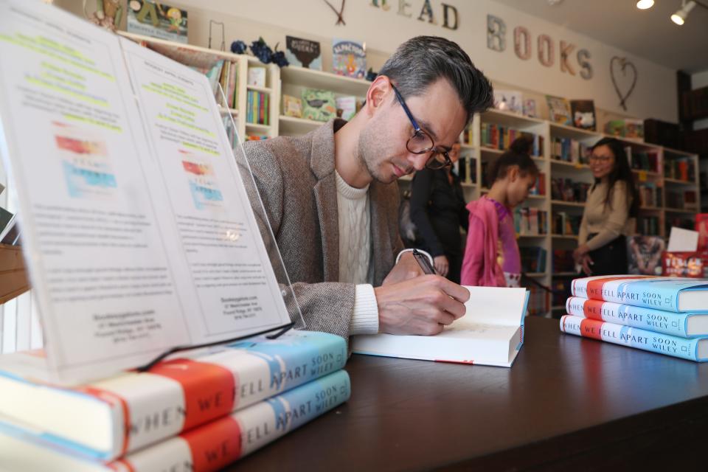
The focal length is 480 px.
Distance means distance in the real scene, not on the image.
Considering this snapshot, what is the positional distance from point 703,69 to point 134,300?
847 cm

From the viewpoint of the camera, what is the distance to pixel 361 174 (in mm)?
1396

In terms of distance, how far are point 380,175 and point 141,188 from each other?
97cm

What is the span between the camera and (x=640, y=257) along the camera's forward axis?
8.27 ft

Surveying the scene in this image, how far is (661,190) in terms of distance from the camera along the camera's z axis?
5926 millimetres

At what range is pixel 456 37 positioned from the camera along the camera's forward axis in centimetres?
463

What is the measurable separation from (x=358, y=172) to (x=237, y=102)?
2.12 m

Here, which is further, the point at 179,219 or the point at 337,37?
the point at 337,37

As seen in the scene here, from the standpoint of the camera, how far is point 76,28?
0.39 meters

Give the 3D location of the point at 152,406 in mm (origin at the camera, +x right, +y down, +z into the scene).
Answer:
(-119, 101, 280)

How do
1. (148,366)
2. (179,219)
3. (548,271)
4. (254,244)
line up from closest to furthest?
(148,366) → (179,219) → (254,244) → (548,271)

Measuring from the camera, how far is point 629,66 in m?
6.17

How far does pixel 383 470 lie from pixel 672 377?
0.49 meters

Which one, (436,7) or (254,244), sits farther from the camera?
(436,7)

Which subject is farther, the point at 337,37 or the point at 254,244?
the point at 337,37

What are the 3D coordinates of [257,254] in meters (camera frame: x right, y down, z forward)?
(-0.10, 0.02, 0.48)

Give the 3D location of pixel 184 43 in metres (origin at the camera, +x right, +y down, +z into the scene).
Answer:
(-1.13, -1.29, 3.17)

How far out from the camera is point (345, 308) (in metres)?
0.73

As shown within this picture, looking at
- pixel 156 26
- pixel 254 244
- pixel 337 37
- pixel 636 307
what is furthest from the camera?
pixel 337 37

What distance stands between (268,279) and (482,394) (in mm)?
264

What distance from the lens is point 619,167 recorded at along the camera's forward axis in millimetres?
3928

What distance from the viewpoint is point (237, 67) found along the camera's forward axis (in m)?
3.23

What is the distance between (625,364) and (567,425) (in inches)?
13.8
